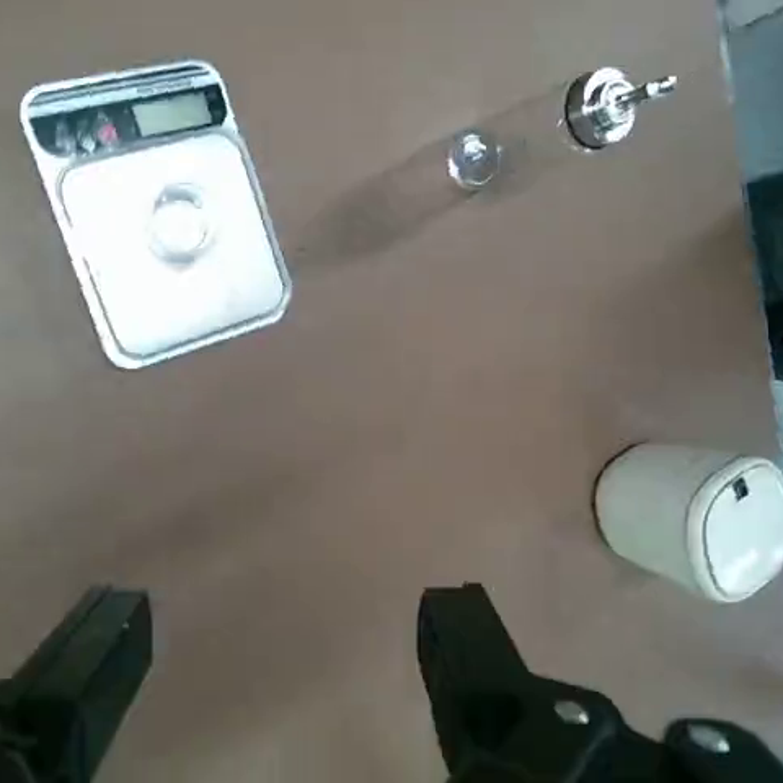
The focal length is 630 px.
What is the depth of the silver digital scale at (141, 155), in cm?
45.0
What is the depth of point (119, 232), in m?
0.45
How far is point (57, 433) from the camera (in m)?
0.48
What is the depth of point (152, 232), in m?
0.46
